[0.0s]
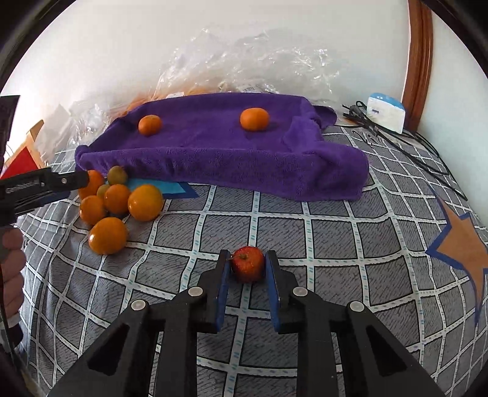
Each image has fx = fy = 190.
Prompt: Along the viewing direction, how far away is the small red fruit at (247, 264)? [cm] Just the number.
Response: 10.9

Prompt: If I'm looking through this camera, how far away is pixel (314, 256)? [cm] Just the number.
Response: 12.7

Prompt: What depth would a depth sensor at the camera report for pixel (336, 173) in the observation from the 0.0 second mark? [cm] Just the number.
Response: 14.7

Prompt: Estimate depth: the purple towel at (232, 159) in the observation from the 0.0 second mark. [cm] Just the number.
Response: 15.9

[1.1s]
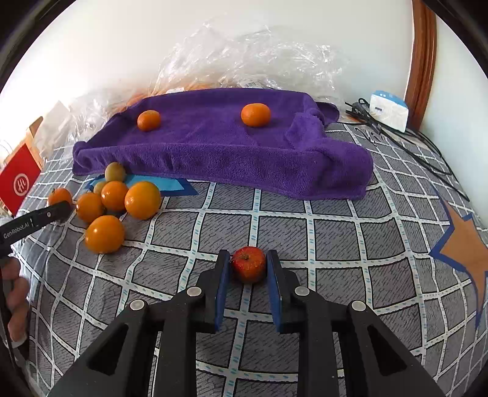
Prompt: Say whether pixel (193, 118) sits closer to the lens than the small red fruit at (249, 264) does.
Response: no

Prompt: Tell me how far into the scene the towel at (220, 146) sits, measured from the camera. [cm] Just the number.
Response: 15.3

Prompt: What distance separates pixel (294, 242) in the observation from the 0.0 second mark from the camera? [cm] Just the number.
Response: 13.6

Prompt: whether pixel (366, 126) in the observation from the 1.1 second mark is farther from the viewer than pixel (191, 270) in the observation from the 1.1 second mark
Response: yes

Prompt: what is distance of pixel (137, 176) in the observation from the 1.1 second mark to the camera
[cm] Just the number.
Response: 18.9

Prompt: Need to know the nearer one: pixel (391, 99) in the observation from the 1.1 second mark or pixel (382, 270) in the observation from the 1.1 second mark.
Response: pixel (382, 270) in the observation from the 1.1 second mark

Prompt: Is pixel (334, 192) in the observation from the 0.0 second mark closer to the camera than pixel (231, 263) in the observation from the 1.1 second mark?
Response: no

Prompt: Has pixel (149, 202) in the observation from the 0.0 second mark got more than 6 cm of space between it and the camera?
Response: yes

